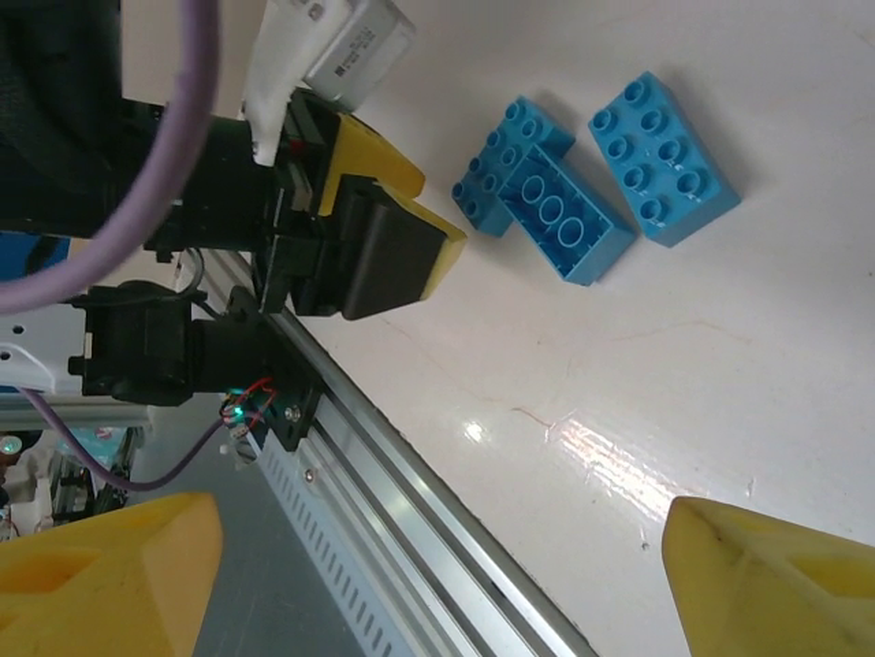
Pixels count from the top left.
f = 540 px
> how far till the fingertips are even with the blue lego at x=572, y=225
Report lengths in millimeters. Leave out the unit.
163
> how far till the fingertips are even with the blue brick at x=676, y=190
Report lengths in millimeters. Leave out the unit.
132
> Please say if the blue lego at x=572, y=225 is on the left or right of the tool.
right
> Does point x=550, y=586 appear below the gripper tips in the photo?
yes
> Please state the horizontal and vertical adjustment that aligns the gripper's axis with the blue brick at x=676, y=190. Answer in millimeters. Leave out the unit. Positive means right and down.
[87, -29]
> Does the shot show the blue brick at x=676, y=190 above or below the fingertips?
above
